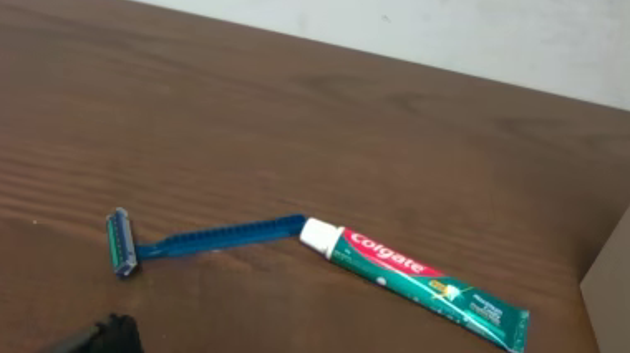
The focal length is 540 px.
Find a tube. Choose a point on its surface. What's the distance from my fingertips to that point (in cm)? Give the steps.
Where the fingertips would meet: pixel (381, 339), depth ≈ 9.5 cm
Tube: pixel (441, 294), depth ≈ 31.4 cm
Forward = object depth − fingertip depth = 31.4 − 9.5 = 21.9 cm
Right of the fingertips ≈ 3.3 cm
Down from the fingertips ≈ 5.1 cm
Straight-line distance = √(forward² + right² + down²) = √(21.9² + 3.3² + 5.1²) = 22.7 cm
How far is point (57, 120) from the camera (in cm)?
38.9
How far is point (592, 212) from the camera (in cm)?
45.0
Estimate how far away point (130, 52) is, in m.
0.493
